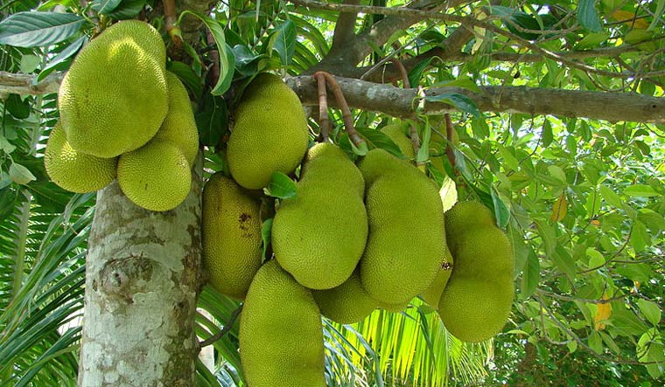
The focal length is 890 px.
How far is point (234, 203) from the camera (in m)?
2.54
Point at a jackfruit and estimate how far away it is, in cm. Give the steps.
Pixel: (400, 230)
Endpoints: (396, 158), (403, 301)
Span in pixels = √((403 − 396)² + (301 − 158)²) = 143 px
Real span ≈ 39.6 cm
Depth = focal length × real span / span in pixels = 890 × 39.6 / 143 = 246.5 cm
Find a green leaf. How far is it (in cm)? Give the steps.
Pixel: (220, 50)
Endpoints: (204, 15), (227, 89)
Span in pixels = √((227 − 204)² + (89 − 15)²) = 77 px
Real span ≈ 20.2 cm
Depth = focal length × real span / span in pixels = 890 × 20.2 / 77 = 233.5 cm
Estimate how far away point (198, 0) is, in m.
2.45
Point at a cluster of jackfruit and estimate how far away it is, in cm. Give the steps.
Pixel: (124, 121)
Endpoints: (115, 24), (136, 203)
Span in pixels = √((136 − 115)² + (203 − 24)²) = 180 px
Real span ≈ 44.8 cm
Depth = focal length × real span / span in pixels = 890 × 44.8 / 180 = 221.5 cm
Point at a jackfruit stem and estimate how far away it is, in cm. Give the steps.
Pixel: (344, 109)
Endpoints: (325, 72), (360, 147)
Span in pixels = √((360 − 325)² + (147 − 72)²) = 83 px
Real span ≈ 25.7 cm
Depth = focal length × real span / span in pixels = 890 × 25.7 / 83 = 275.6 cm
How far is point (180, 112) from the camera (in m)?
2.34
